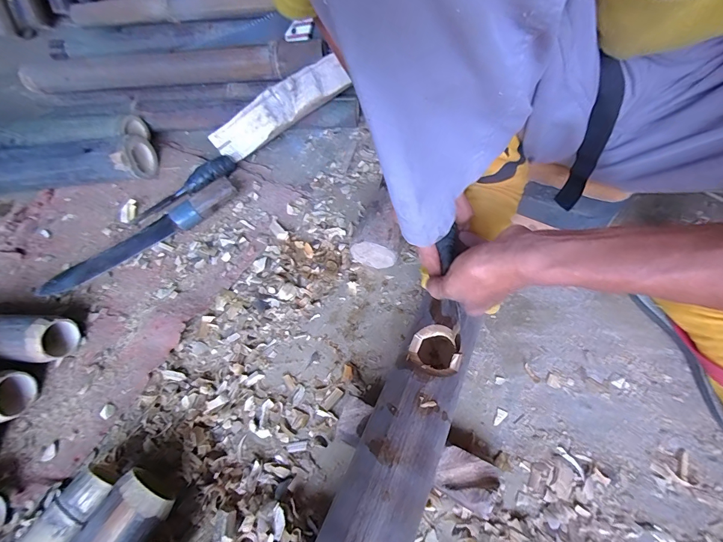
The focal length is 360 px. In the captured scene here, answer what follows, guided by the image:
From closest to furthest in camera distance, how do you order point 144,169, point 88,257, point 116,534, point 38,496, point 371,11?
point 371,11
point 116,534
point 38,496
point 88,257
point 144,169

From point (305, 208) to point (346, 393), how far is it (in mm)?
307

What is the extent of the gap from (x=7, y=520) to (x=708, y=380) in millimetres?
744

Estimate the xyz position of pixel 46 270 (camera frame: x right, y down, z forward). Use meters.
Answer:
(-0.489, -0.001, 0.554)

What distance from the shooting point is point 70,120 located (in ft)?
2.23

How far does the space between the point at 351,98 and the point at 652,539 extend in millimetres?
708

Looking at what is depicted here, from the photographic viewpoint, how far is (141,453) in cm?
39.3

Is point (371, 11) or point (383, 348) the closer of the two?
point (371, 11)

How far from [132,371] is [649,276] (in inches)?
20.72

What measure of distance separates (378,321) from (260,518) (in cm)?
24.4

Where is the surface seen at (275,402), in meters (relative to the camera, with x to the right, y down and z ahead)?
(-0.100, 0.154, 0.418)

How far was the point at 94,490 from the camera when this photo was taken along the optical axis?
0.33 metres

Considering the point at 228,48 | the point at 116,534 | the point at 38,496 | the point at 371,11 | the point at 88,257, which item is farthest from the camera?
the point at 228,48

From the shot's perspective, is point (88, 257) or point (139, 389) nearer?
point (139, 389)

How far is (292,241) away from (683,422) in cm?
51.9

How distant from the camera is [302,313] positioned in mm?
484

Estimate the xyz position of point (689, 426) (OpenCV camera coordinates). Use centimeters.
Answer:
(34.2, 16.3, 37.3)

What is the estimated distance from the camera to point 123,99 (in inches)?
27.81

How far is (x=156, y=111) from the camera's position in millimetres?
691

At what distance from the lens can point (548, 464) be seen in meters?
0.36

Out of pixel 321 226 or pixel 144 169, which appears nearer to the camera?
pixel 321 226

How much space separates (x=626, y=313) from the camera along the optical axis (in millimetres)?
446

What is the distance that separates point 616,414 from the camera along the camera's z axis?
386 millimetres
